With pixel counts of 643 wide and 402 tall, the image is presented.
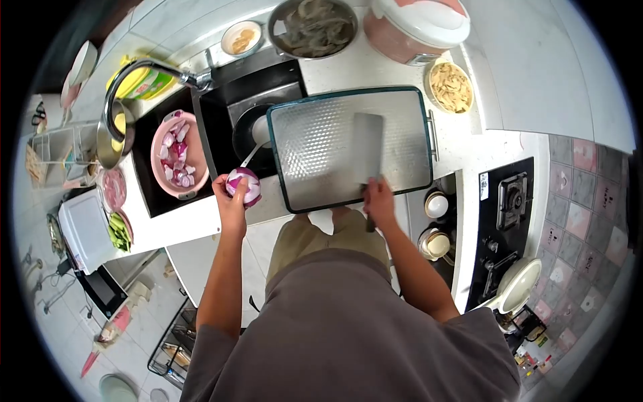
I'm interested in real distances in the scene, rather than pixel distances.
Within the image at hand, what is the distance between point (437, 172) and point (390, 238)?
282 millimetres

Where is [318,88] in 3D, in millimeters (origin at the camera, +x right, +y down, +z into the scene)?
(-25, -296, 479)

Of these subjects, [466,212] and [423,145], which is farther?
[466,212]

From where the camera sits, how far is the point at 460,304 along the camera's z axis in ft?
2.42

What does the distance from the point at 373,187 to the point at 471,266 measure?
0.61 m

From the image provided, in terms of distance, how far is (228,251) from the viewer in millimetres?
359

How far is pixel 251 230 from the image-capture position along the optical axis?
1.40 metres

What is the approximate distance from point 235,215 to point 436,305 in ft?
1.41

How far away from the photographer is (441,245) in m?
1.19

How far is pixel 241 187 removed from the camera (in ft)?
1.24

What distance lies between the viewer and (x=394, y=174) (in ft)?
1.72

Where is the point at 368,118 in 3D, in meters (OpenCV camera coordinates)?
(0.098, -0.202, 0.465)

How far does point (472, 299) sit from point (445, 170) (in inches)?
43.08

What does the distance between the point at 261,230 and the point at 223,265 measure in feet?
3.58

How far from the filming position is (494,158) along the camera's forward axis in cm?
55.9

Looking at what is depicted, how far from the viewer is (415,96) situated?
1.547 feet

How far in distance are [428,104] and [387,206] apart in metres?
0.34

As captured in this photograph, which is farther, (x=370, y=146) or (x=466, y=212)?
(x=466, y=212)

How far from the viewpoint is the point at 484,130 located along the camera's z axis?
1.544ft

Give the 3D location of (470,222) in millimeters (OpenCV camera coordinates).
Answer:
(518, 77, 617)
